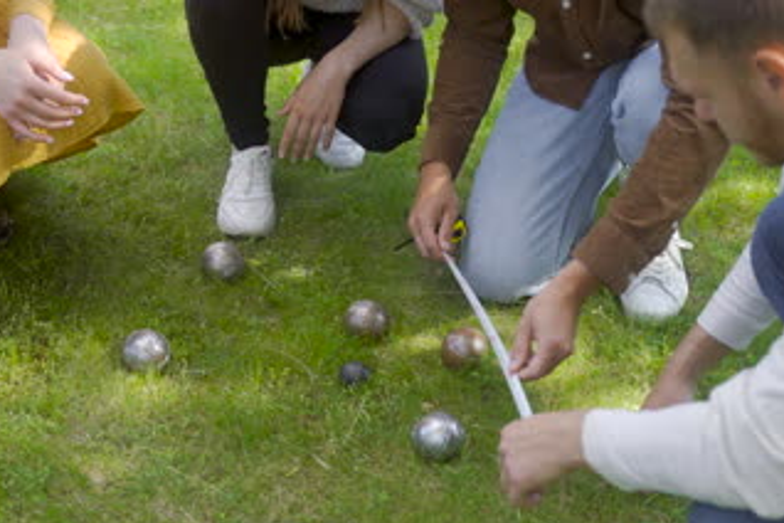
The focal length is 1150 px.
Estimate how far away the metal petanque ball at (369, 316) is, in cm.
325.0
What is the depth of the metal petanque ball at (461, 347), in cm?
310.9
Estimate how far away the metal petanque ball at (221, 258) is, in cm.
346.1
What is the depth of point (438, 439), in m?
2.830
